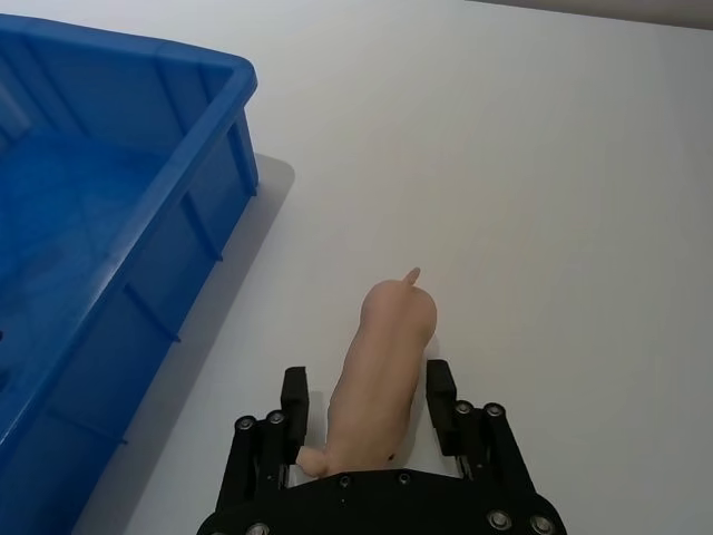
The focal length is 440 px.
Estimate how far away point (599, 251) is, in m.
0.232
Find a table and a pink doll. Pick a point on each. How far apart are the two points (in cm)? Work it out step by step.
Table: at (535, 167), depth ≈ 26.6 cm
Pink doll: at (379, 361), depth ≈ 16.0 cm
Offset in the image plane ≈ 13.9 cm
Depth offset = 26.6 - 16.0 = 10.6 cm
Straight-line distance = √(offset in the image plane² + depth offset²) = √(13.9² + 10.6²) = 17.5 cm
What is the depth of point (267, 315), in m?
0.212
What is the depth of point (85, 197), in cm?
25.0
